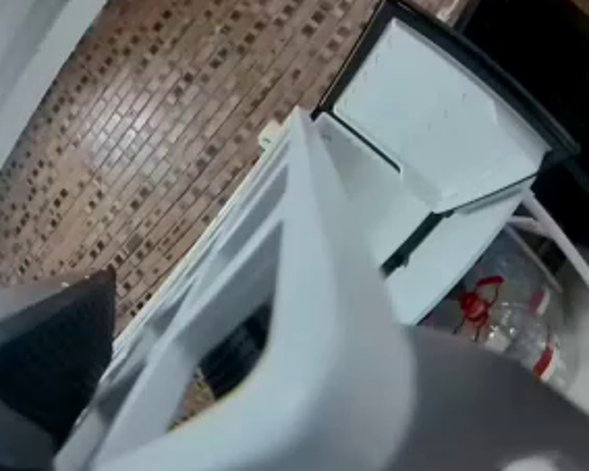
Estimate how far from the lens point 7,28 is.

I'd say 988 mm.

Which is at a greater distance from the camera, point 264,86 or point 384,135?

That's point 264,86.

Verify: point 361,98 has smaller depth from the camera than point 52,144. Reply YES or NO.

YES

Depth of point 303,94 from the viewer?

Approximately 1219 mm.

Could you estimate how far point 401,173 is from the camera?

About 856 mm.

